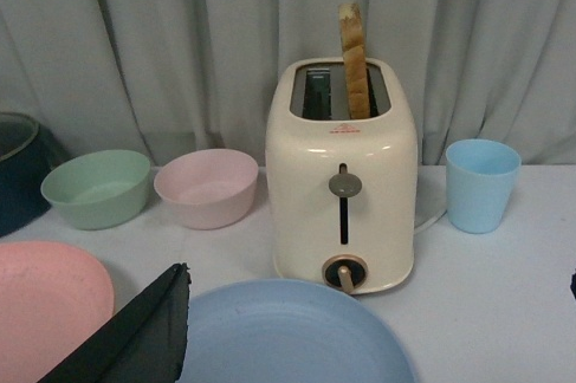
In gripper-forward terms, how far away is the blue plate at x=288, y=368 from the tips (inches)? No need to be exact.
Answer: 6in.
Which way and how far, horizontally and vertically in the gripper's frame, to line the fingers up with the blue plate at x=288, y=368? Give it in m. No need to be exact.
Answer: Left by 0.04m; down by 0.25m.
